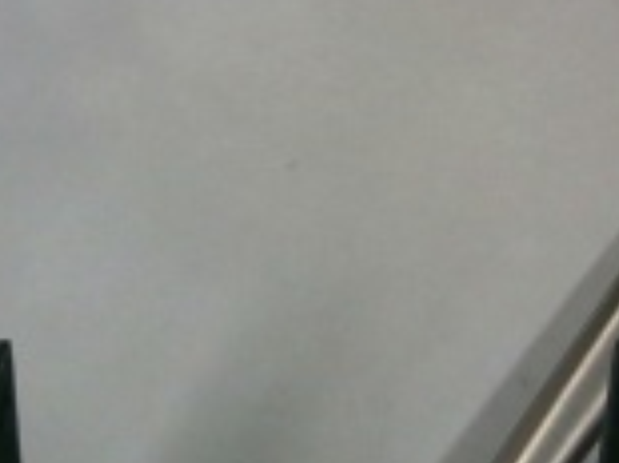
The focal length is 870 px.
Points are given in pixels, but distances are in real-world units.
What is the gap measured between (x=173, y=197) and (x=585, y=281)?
0.247 feet

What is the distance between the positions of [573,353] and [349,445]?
0.140 feet

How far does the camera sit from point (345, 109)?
16.5 cm

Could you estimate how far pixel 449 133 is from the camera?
0.543 ft

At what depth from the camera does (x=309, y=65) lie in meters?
0.167

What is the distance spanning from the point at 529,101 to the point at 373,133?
0.099ft

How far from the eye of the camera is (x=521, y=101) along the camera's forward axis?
169 millimetres

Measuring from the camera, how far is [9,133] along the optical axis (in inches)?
6.19

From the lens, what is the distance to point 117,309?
0.149 meters

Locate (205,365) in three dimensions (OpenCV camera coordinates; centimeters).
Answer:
(-1.8, 2.3, 14.8)

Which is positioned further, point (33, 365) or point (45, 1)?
point (45, 1)

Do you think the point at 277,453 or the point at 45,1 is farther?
the point at 45,1

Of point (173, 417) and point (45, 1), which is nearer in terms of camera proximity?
point (173, 417)

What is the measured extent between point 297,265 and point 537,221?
0.146 ft

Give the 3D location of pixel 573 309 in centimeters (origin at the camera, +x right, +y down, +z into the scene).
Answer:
(4.7, 1.4, 15.8)

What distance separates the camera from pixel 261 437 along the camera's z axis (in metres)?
0.145

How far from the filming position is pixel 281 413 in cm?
14.7

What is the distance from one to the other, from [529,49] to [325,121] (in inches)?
1.64

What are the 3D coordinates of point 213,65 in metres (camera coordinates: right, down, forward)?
(-0.018, -0.030, 0.165)

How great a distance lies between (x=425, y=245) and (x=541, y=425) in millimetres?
37

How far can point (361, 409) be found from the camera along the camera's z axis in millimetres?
148
